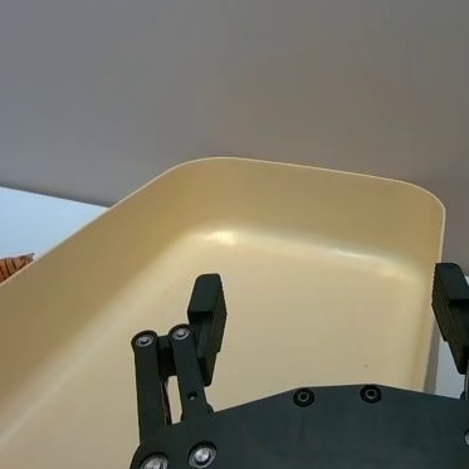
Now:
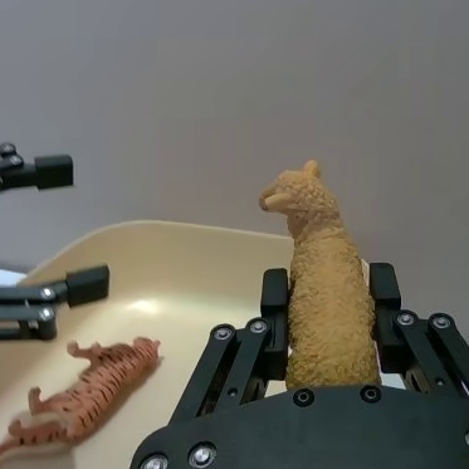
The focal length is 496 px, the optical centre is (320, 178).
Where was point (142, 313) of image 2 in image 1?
[220, 243]
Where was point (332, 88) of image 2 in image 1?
[409, 30]
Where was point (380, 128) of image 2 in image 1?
[453, 69]
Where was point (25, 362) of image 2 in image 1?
[126, 277]
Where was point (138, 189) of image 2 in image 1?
[218, 129]
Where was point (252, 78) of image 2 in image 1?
[332, 21]
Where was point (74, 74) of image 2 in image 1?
[164, 19]
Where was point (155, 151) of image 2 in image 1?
[236, 92]
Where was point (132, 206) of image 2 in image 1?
[212, 146]
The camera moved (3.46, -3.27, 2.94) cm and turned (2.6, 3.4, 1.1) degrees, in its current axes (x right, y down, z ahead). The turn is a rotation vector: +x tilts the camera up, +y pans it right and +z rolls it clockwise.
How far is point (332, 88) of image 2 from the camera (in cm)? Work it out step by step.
Match in image 1: (409, 30)
Lens distortion: small
Corrected for the turn = (409, 30) rotated by (-2.6, -3.4, -1.1) degrees = (375, 54)
Shift in x = 375 - 332 = 43 px
Pixels from centre = 375 - 320 = 55 px
Depth = (focal length * move right - pixels from centre * move ahead) / shift = (496 * 3.46 - 55 * 2.94) / 43 = (1716.16 - 161.7) / 43 = 1554.46 / 43 = 36.2 cm
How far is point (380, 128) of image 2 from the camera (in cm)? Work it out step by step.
Match in image 1: (453, 69)
Lens distortion: small
Corrected for the turn = (453, 69) rotated by (-2.6, -3.4, -1.1) degrees = (419, 92)
Shift in x = 419 - 380 = 39 px
Pixels from centre = 419 - 320 = 99 px
Depth = (focal length * move right - pixels from centre * move ahead) / shift = (496 * 3.46 - 99 * 2.94) / 39 = (1716.16 - 291.06) / 39 = 1425.1 / 39 = 36.5 cm
